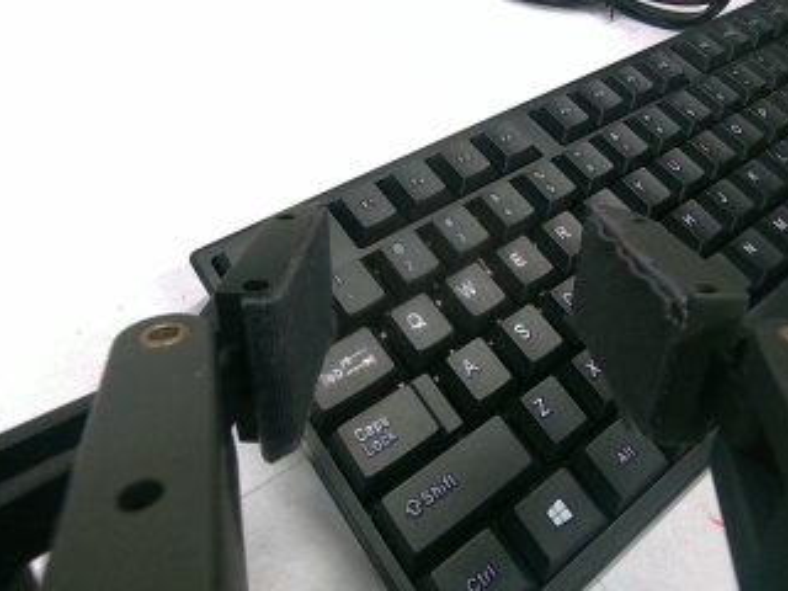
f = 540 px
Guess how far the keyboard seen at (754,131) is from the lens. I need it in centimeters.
20.1
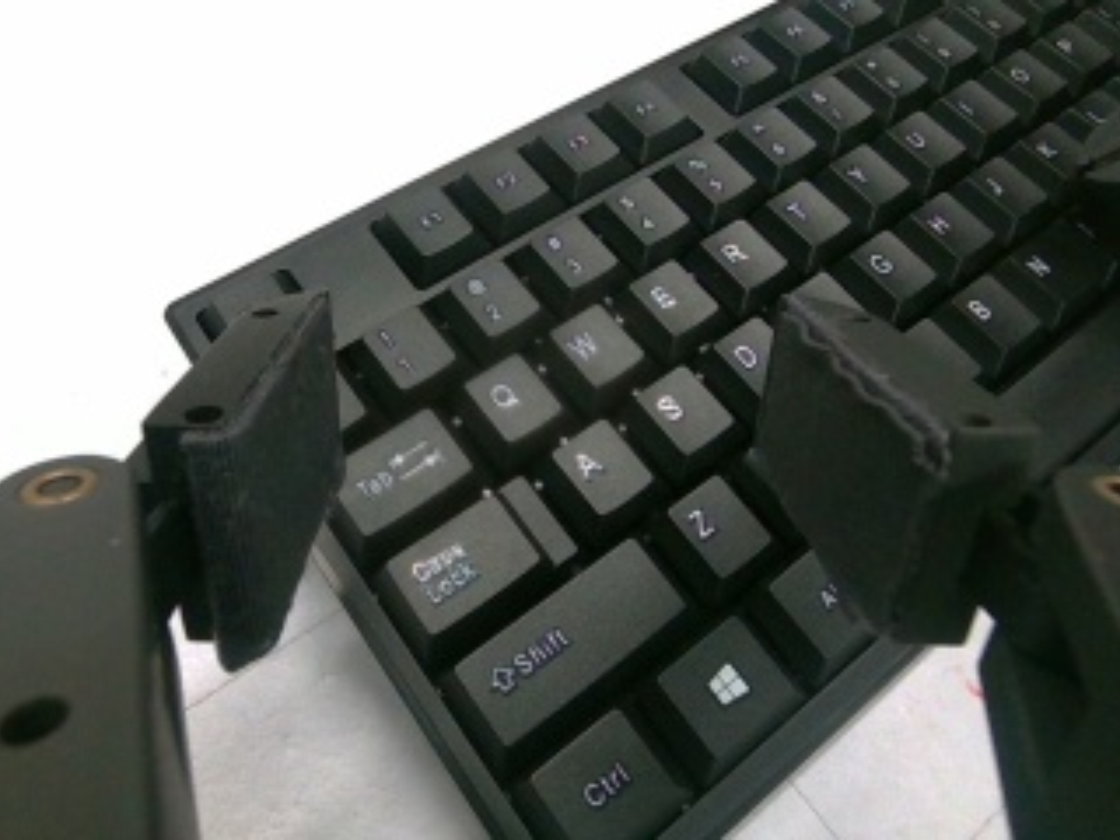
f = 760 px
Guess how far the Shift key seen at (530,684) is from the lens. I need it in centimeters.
11.3
